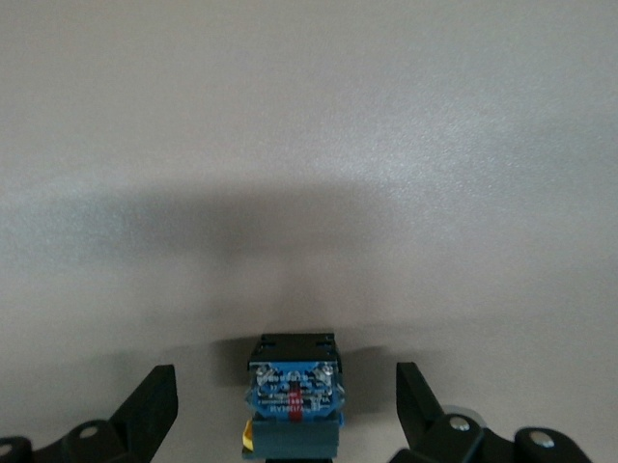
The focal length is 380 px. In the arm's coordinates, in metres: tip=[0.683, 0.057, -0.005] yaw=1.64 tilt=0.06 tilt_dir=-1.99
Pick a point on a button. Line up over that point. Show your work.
Button: pixel (292, 399)
Spot straight below the gripper: (286, 368)
Offset right in the image ~ 0.005 m
Offset up in the image ~ 0.002 m
Image right, in the arm's axes = (cos(yaw), sin(yaw)) = (cos(1.64), sin(1.64)) = (-0.069, 0.998)
Image up, in the arm's axes = (-sin(yaw), cos(yaw)) = (-0.998, -0.069)
Move = offset right * image right + offset up * image up = 0.005 * (-0.069, 0.998) + 0.002 * (-0.998, -0.069) = (-0.002, 0.005) m
Goal = tip + move = (0.683, 0.057) + (-0.002, 0.005) = (0.681, 0.062) m
Distance to move = sqrt((-0.002)**2 + 0.005**2) = 0.005 m
Lined up already (within 0.02 m)? 0.005 < 0.02, so yes
